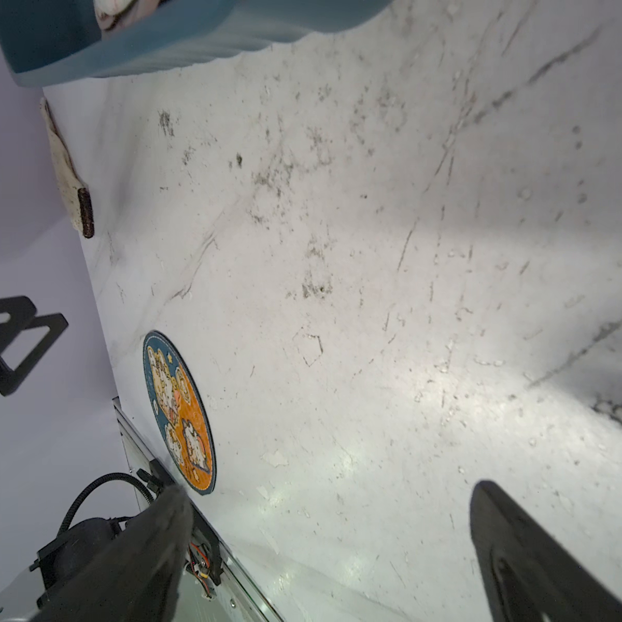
The blue-and-orange coaster at (175, 400) is at a depth of 38.6 centimetres.
In the left-right direction, the blue-and-orange coaster at (175, 400) is displaced from the claw by 17.0 centimetres to the left.
